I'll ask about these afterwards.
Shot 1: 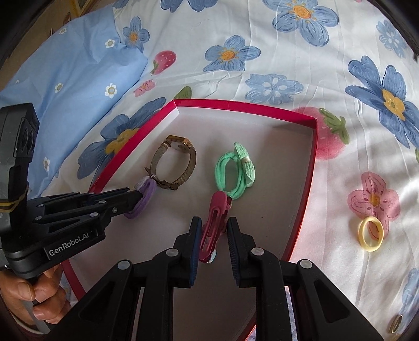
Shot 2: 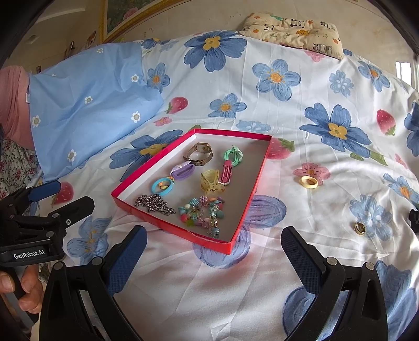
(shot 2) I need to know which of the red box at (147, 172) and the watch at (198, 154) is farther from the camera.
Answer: Probably the watch.
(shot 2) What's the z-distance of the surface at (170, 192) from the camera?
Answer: I'd say 10.4 inches.
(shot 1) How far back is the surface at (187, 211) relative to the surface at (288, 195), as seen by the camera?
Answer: My estimate is 0.8 inches.
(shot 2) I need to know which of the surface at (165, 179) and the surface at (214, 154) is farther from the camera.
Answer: Probably the surface at (214, 154).
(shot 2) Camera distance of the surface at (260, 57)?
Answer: The camera is 18.0 inches from the surface at (260, 57).
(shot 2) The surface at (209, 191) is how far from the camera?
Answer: Around 9.7 inches.
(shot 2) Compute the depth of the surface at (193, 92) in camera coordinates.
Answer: It's roughly 24.6 inches from the lens.
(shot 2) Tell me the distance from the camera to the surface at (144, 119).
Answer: Around 25.0 inches.
